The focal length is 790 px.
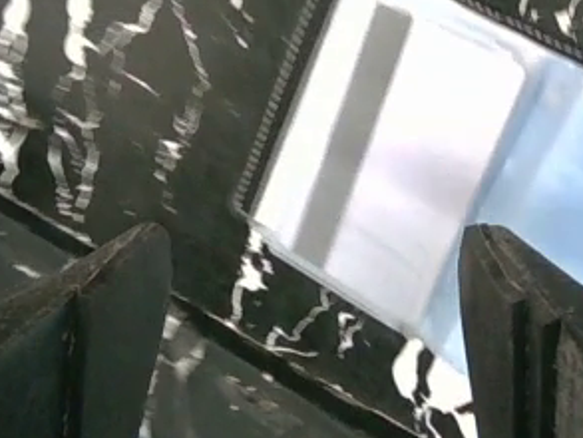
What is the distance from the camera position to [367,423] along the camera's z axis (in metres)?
0.273

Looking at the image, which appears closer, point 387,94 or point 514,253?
point 514,253

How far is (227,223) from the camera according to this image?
0.917ft

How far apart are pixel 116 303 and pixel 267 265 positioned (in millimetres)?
162

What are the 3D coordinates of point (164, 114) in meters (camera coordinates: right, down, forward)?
(-0.045, -0.038, 0.282)

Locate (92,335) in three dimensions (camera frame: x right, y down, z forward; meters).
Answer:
(-0.025, 0.015, 0.103)

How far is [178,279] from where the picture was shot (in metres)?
0.299

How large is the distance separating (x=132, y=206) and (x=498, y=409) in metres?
0.210

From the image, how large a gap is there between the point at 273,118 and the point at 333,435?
4.48 inches

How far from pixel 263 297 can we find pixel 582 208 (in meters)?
0.119

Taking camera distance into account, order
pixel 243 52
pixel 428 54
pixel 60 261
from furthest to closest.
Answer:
pixel 60 261, pixel 243 52, pixel 428 54

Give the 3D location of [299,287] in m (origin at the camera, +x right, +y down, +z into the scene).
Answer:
(0.003, 0.023, 0.271)

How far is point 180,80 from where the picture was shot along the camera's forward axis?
0.898ft

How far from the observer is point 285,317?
277 millimetres

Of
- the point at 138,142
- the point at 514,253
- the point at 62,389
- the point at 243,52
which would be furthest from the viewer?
the point at 138,142

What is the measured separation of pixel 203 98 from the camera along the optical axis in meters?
0.270

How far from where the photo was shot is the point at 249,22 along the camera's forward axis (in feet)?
0.827

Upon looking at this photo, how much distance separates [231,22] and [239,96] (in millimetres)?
24

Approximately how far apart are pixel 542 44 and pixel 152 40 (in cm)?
13.8

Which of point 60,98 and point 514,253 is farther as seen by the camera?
point 60,98

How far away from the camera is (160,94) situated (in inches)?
11.02

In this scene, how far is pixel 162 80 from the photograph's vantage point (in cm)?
27.8
